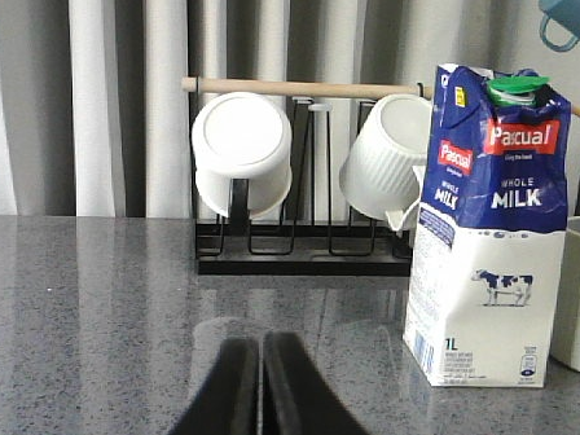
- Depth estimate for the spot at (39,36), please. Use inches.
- 28.1 in.
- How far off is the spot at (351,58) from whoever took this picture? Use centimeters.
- 72.2 cm.
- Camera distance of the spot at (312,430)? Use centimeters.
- 8.0 cm.
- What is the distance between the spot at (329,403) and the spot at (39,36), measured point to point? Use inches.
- 28.6 in.
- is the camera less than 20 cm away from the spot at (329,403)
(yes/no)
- Yes.
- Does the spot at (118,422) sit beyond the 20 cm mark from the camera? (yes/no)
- Yes.
